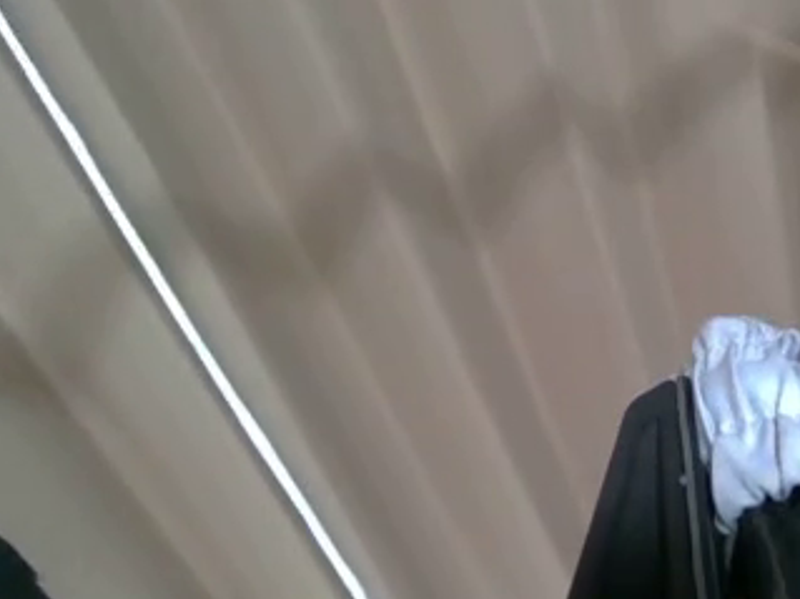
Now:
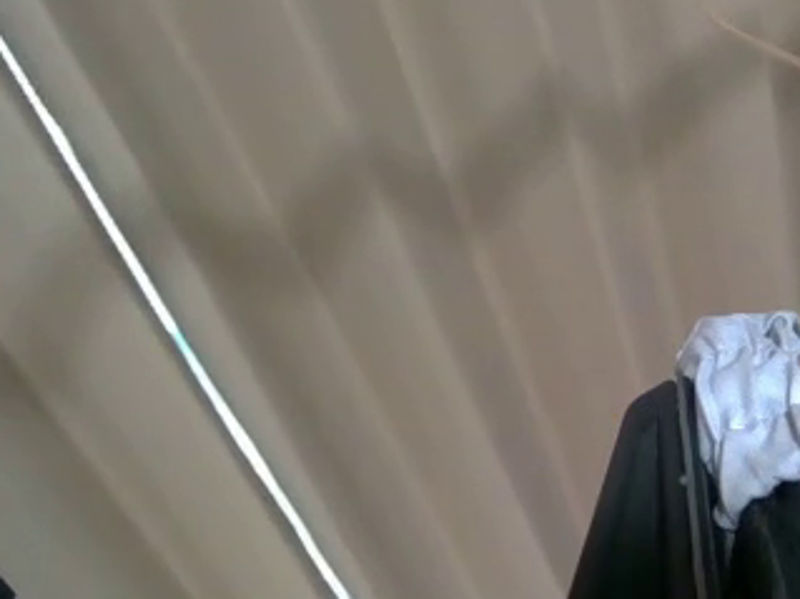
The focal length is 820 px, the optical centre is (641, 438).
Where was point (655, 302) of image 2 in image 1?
[656, 294]
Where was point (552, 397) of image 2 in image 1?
[556, 389]
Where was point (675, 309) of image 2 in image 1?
[675, 311]
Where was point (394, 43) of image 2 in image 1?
[397, 43]
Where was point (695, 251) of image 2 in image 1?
[695, 244]
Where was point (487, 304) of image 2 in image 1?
[491, 298]
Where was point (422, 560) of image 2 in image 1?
[431, 551]
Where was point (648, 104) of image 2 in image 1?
[646, 99]
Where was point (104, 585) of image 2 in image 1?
[120, 576]
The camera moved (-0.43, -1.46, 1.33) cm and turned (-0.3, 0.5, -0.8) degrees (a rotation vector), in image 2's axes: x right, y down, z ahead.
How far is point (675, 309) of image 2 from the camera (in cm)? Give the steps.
In image 1: (675, 311)
Lens distortion: small
Corrected for the turn = (675, 311) rotated by (0.3, -0.5, 0.8) degrees = (670, 307)
Parallax in x = 670 - 675 = -5 px, too small to triangulate
Estimated depth ≈ 89.7 cm
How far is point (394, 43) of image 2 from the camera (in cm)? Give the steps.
In image 1: (397, 43)
Lens distortion: small
Corrected for the turn = (397, 43) rotated by (0.3, -0.5, 0.8) degrees = (394, 33)
Parallax in y = 33 - 43 = -10 px
Pixels from centre = 33 - 438 = -405 px
Depth = (focal length × move down - pixels from centre × move ahead) / parallax = (820 × (-1.46) - (-405) × 1.33) / (-10) = (-1197.2 - (-538.65)) / (-10) = -658.55 / (-10) = 65.9 cm
